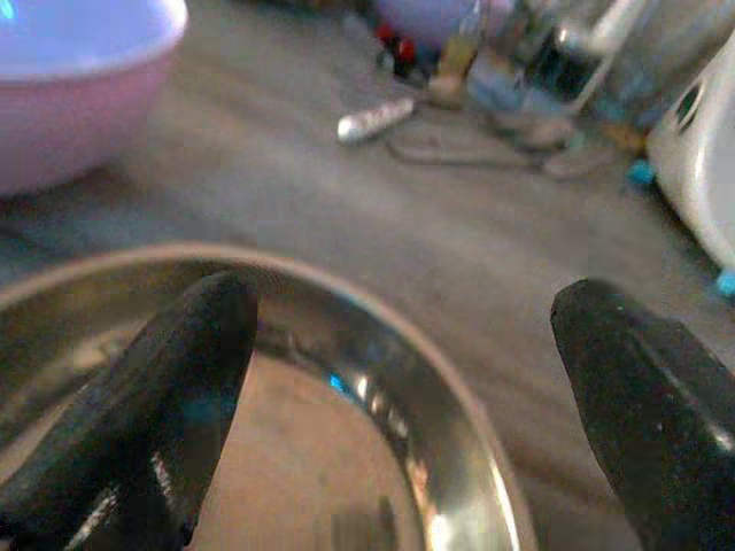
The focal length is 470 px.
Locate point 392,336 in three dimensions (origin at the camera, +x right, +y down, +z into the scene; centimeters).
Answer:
(0.8, 2.3, 16.2)

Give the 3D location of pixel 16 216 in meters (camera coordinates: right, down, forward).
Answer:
(-0.121, -0.019, 0.159)

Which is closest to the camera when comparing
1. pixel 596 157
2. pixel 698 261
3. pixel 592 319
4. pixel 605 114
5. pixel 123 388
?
pixel 123 388

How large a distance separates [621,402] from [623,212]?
31.4 cm

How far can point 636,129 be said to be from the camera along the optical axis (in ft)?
1.655

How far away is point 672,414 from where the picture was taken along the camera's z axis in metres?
0.063

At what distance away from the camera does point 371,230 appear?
0.738ft

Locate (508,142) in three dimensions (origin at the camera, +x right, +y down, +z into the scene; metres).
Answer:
(0.108, -0.099, 0.361)

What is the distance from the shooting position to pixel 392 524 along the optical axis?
0.446 ft

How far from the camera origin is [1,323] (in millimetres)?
120

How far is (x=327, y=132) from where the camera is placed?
0.908 feet

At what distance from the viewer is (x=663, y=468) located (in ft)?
0.215

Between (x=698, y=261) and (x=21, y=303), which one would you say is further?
(x=698, y=261)

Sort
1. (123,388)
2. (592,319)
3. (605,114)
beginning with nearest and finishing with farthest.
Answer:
(123,388), (592,319), (605,114)

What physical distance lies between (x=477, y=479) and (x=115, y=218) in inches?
6.09

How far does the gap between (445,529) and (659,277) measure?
0.776 feet

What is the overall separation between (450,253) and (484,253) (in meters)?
0.022

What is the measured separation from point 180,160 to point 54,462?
17.9 centimetres

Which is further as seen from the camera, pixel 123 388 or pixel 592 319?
pixel 592 319

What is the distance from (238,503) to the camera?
0.411 feet

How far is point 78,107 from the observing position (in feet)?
0.414

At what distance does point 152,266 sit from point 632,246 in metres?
0.295

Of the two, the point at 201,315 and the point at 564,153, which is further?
the point at 564,153
